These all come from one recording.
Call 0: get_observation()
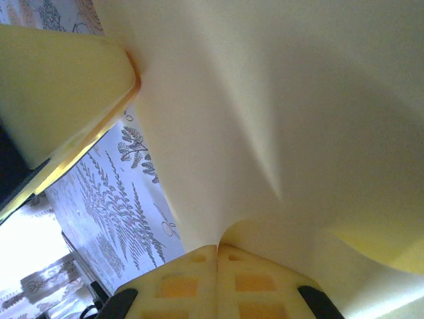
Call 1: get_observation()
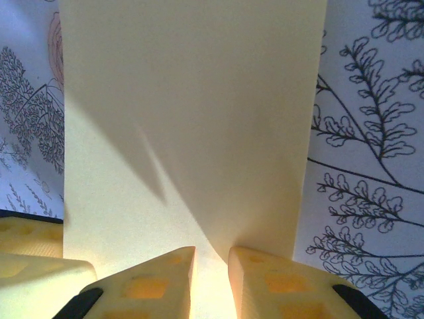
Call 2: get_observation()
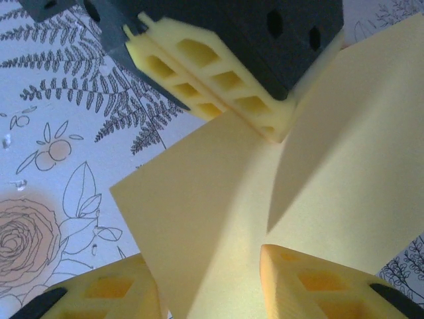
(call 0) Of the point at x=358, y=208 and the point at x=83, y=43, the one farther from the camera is the point at x=83, y=43.
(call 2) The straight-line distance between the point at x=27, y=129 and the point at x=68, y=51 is 4.9 centimeters.
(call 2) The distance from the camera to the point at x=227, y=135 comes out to 9.3 centimeters.
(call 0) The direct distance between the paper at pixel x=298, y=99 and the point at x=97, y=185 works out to 17.8 centimeters.
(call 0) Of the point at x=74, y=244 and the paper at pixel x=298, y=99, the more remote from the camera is the point at x=74, y=244.
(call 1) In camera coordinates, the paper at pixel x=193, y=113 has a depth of 8.0 centimeters.
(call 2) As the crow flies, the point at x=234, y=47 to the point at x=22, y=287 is 12.1 centimeters.
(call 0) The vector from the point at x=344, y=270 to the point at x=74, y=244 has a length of 55.2 centimeters.
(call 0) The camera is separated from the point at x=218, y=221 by 8.8 centimeters.
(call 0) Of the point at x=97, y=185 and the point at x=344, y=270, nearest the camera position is the point at x=344, y=270.
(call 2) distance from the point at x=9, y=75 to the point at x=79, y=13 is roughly 5.3 centimeters
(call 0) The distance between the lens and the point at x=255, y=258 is 7.8 centimeters.
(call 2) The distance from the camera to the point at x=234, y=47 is 5.5 centimeters.
